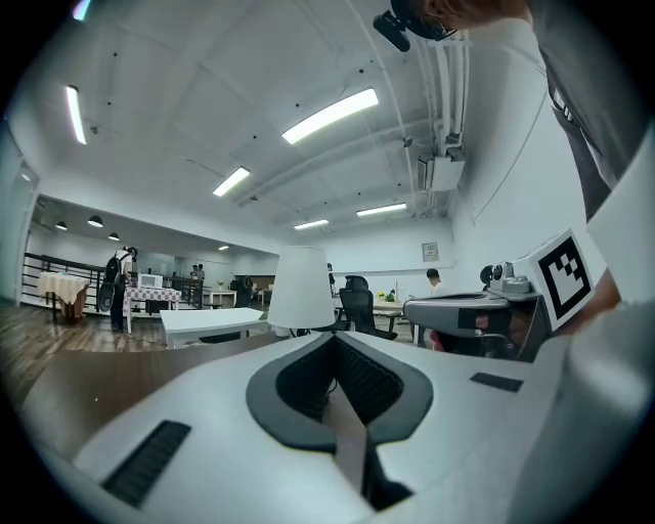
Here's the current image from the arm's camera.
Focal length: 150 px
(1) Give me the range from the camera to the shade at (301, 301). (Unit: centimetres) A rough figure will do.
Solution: I'd estimate 30 cm.
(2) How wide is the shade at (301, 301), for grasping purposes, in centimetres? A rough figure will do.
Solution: Probably around 12 cm.
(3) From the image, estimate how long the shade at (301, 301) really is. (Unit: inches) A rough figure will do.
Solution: It's about 7 in long.
